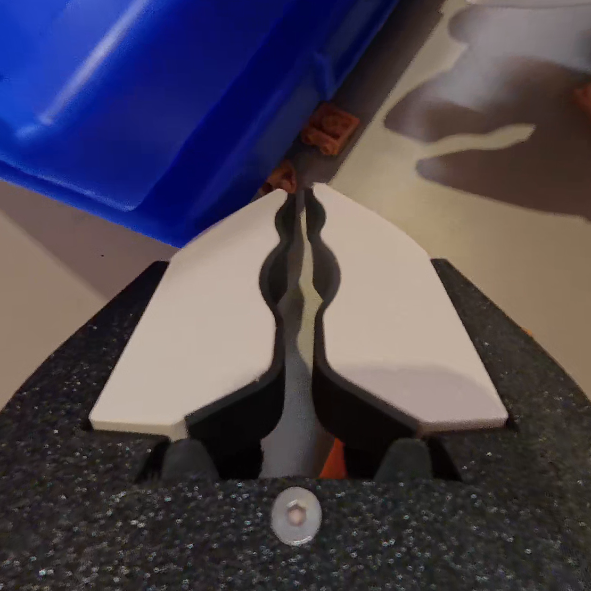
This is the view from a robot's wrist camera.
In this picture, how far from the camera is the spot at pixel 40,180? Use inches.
3.1 in

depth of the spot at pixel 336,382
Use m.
0.072 m

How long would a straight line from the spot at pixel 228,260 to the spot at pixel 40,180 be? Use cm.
3.9 cm

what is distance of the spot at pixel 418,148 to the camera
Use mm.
151 mm

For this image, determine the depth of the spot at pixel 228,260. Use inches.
3.8 in

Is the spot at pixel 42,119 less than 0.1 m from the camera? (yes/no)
Yes

